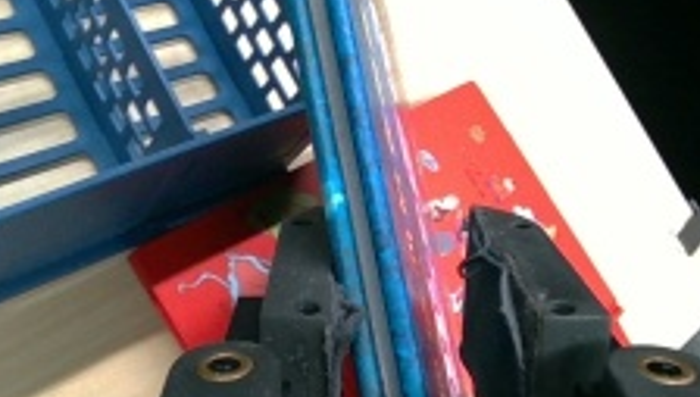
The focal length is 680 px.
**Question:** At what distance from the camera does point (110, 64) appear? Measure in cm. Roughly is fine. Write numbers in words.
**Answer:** thirty centimetres

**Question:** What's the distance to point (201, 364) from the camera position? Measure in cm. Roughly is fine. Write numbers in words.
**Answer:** seven centimetres

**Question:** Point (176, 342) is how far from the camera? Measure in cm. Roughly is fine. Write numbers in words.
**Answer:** thirty-three centimetres

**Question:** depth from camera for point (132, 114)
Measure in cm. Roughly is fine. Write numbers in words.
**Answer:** thirty-one centimetres

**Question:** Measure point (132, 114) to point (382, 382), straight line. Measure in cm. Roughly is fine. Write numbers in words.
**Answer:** twenty-five centimetres

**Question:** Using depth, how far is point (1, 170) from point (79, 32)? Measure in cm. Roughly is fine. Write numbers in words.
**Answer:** seven centimetres

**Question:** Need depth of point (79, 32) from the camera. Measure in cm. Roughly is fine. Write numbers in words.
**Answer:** thirty-two centimetres

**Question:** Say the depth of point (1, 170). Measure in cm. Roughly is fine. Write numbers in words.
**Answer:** thirty-one centimetres

